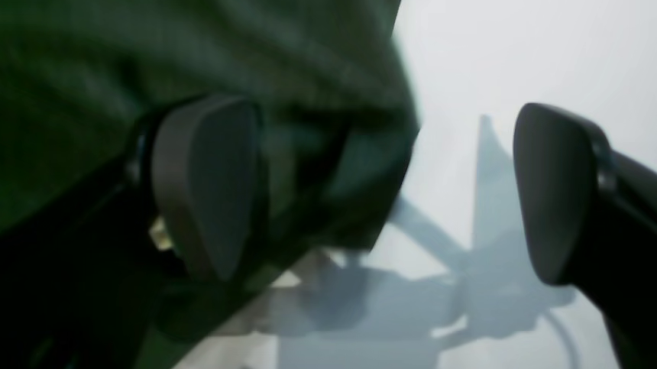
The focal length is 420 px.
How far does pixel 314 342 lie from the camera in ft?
0.593

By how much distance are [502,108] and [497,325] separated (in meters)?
0.096

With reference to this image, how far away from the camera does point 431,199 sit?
160 mm

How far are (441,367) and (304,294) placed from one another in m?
0.072

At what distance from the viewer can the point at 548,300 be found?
0.575 feet

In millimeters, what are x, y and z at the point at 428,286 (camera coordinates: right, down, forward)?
(42, 42, 172)

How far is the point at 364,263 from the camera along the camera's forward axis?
6.70 inches

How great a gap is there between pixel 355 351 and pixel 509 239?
0.266 ft

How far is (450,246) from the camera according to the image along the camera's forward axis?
16.6cm

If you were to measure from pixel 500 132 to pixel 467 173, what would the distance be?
20mm

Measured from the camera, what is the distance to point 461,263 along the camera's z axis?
169mm

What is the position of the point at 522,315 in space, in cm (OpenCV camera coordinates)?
(8.5, 5.8, 17.8)

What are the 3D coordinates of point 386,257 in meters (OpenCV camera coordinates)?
(0.024, 0.029, 0.169)

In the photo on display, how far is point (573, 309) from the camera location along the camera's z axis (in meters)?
0.177

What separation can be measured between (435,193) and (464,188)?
0.012 metres

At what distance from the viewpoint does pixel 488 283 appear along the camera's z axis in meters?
0.172

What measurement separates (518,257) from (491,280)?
15 mm

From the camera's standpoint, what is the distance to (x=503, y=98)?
144mm
